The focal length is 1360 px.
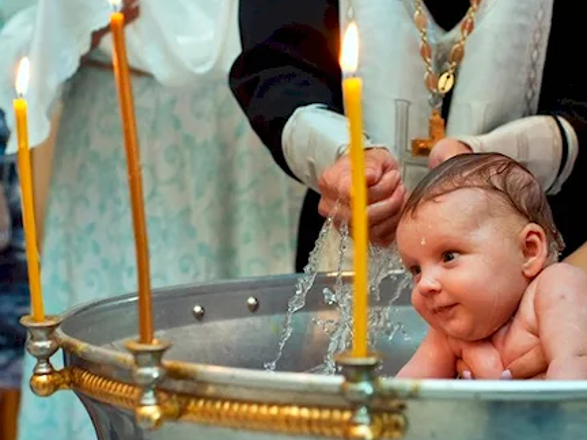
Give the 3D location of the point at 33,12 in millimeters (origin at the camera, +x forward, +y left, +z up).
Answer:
(2084, 398, 317)

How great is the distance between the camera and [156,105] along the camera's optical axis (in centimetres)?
213

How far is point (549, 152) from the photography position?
147cm

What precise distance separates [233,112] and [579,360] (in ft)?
3.68

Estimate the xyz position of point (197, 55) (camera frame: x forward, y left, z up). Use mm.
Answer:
(2037, 144, 247)

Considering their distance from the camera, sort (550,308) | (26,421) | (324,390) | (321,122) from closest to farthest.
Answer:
(324,390) → (550,308) → (321,122) → (26,421)

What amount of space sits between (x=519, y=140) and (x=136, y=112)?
87 cm

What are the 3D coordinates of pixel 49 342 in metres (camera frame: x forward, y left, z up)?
(0.95, 0.17, -0.08)

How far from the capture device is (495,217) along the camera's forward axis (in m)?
1.23

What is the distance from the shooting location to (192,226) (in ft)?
6.90

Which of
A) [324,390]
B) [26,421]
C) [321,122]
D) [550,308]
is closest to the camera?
[324,390]

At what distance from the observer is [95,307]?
1091mm

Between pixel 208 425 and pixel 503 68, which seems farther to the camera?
pixel 503 68

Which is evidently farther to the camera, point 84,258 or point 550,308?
point 84,258

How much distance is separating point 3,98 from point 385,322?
906 mm

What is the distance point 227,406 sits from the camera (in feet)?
2.64

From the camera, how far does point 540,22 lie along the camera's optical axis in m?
1.57

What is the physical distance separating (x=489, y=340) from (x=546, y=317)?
97 millimetres

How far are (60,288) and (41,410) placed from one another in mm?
194

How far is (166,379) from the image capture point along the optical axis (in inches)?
32.6

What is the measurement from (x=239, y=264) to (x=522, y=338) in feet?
3.13

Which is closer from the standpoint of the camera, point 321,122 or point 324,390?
point 324,390

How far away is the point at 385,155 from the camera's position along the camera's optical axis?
1.37 m
